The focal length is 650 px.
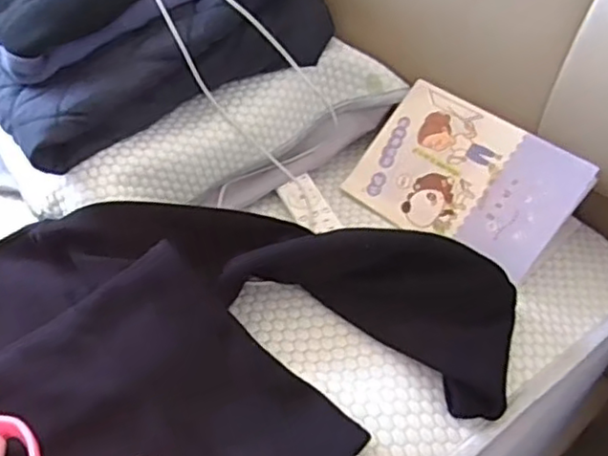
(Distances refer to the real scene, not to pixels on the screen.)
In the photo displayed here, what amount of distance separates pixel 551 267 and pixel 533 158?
0.346 ft

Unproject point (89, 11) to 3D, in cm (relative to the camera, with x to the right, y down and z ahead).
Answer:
(-18.9, -19.0, 56.9)

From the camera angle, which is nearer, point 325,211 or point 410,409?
point 410,409

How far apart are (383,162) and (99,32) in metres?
0.298

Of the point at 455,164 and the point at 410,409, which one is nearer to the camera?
the point at 410,409

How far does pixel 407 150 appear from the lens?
0.660 meters

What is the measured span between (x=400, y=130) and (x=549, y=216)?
0.170 m

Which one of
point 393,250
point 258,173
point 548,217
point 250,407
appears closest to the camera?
point 250,407

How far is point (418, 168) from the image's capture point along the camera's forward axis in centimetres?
65.0

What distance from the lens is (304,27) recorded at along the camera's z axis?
2.083 feet

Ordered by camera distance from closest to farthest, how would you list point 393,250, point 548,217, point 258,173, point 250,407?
point 250,407
point 393,250
point 548,217
point 258,173

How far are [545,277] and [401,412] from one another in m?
0.214

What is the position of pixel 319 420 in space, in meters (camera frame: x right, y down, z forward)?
(0.011, 0.137, 0.467)

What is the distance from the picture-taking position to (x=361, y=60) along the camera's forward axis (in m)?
0.679

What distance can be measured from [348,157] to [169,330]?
1.040ft

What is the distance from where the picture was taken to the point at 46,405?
44.9cm

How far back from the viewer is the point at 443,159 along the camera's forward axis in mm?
642

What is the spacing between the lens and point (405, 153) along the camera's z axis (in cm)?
66.0

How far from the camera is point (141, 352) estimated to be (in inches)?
18.75

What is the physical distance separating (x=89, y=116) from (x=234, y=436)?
290 mm

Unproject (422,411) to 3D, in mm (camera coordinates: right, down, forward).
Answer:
(89, 139, 497)

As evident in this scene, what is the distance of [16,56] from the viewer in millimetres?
562

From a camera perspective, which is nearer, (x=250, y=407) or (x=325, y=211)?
(x=250, y=407)
